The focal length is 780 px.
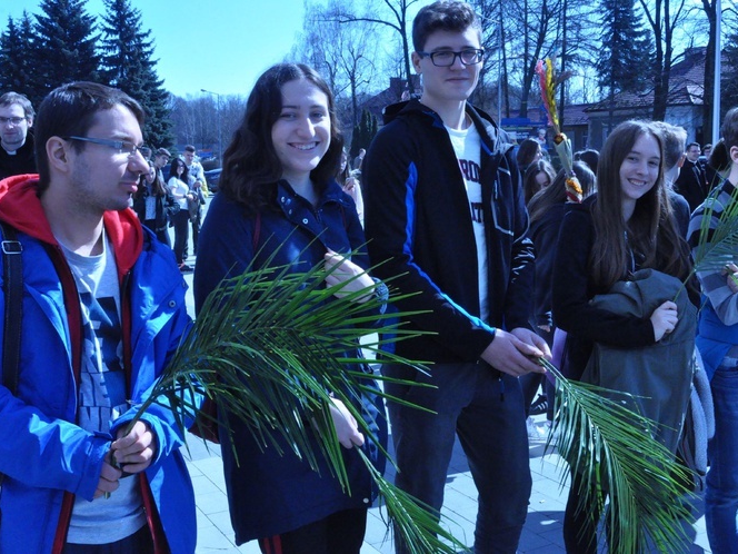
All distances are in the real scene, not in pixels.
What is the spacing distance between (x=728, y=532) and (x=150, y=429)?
2564 mm

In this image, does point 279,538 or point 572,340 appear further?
point 572,340

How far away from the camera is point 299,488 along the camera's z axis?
85.0 inches

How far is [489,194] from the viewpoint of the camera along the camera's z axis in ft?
8.84

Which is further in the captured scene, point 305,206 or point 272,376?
point 305,206

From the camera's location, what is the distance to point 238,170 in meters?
2.26

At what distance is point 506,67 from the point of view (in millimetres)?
40929

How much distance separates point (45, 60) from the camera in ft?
165

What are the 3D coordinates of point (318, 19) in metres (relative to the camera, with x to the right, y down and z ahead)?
(-2.66, -13.53, 40.84)

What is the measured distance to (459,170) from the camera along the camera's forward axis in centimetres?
266

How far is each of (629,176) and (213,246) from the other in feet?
5.48

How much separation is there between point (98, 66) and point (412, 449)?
5560cm

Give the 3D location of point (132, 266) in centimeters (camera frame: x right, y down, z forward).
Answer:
(-62, -3, 205)

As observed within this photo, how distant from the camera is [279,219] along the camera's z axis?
2.26m

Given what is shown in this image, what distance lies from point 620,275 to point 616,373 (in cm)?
37

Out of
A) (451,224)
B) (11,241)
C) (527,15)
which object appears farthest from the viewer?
(527,15)

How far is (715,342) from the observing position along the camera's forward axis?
3249 mm

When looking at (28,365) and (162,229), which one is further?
(162,229)

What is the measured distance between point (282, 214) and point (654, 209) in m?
1.58

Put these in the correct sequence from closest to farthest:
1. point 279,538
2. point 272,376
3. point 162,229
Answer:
point 272,376
point 279,538
point 162,229

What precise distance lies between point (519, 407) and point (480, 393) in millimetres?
194

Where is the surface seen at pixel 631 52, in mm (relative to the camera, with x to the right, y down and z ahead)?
(12920, -11006, 38028)

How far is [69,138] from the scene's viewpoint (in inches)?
75.5
